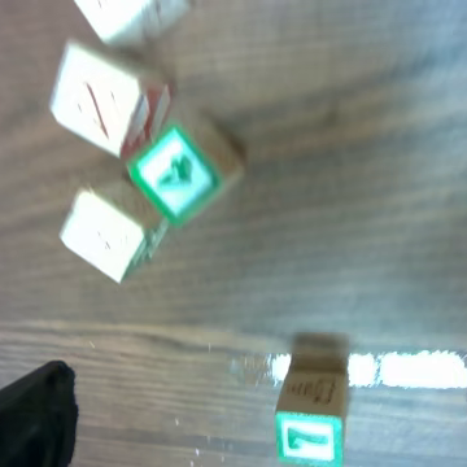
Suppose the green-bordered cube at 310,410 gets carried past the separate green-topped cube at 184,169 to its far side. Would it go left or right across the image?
left
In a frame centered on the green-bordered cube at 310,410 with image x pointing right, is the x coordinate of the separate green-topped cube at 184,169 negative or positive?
negative
